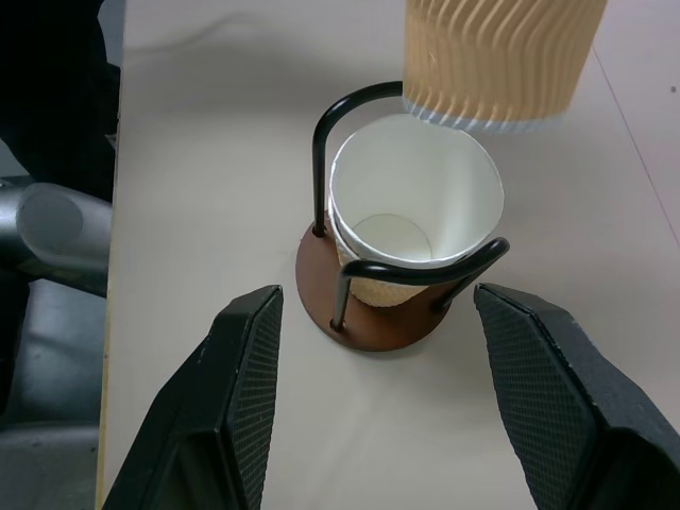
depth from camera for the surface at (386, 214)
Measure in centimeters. 25.7
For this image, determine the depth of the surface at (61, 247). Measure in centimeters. 40.1
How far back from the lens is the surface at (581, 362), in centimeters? 6.7
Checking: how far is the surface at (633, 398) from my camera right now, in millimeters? 62
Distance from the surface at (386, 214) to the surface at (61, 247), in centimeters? 32.8
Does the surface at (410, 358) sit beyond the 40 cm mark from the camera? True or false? False
